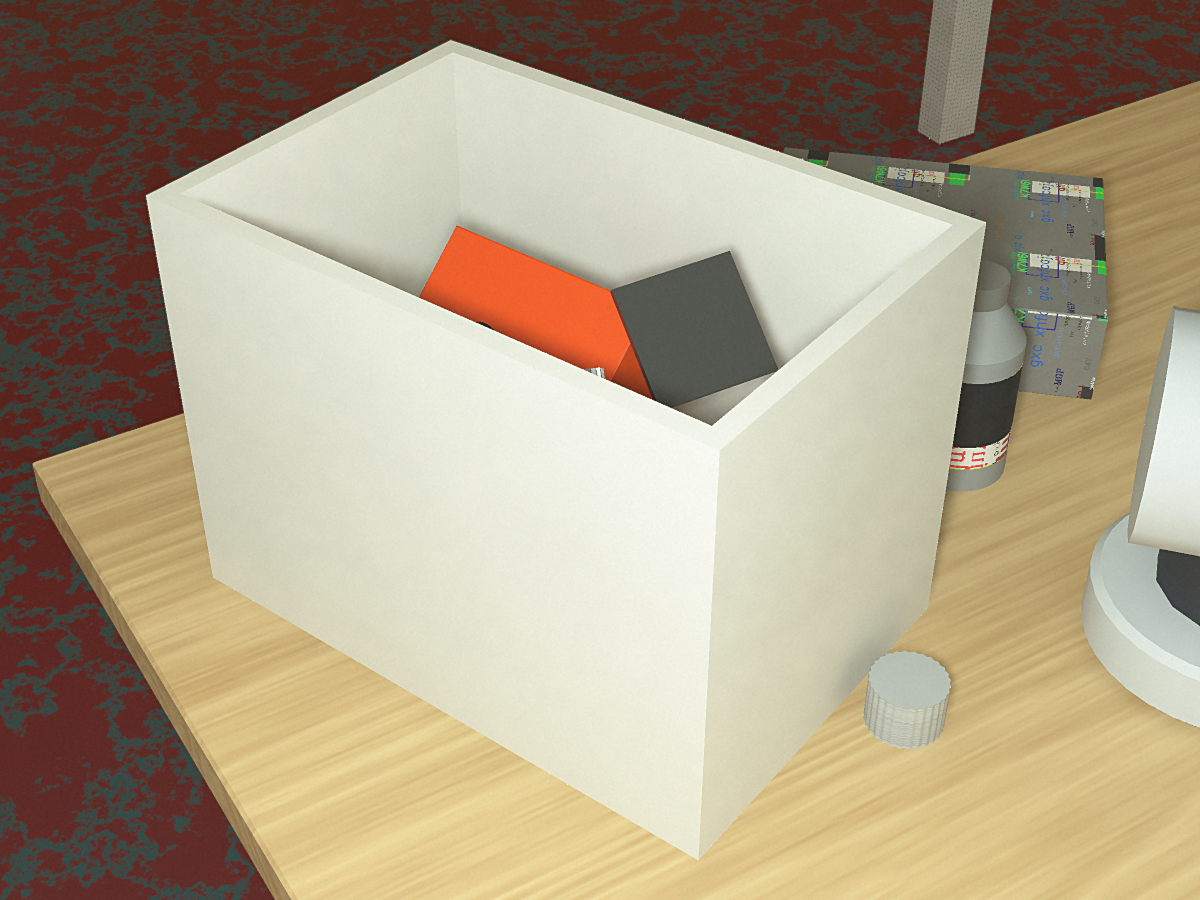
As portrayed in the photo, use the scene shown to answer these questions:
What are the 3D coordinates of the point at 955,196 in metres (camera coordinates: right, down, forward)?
(0.220, -0.157, 1.100)

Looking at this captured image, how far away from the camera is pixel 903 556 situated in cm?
82.6

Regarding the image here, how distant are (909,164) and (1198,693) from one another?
446mm

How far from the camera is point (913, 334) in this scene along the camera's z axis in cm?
73.2

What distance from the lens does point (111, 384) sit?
2518 millimetres

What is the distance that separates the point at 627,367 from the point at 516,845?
0.21m

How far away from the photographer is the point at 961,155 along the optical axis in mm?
3061

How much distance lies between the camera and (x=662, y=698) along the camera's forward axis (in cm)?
71.7

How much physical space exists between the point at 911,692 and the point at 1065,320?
0.29 metres

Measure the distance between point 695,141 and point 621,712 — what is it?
10.40 inches

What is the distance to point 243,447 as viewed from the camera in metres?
0.82

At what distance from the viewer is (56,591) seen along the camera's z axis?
217.0cm

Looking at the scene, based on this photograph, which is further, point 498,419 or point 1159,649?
point 1159,649

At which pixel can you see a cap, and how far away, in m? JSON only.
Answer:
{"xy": [906, 699], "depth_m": 0.798}

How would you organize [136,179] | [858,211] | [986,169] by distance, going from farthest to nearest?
[136,179]
[986,169]
[858,211]

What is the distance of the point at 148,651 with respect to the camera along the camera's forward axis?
86.0 cm

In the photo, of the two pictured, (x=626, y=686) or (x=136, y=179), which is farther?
(x=136, y=179)

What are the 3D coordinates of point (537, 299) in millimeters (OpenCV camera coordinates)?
(-28, -67, 790)
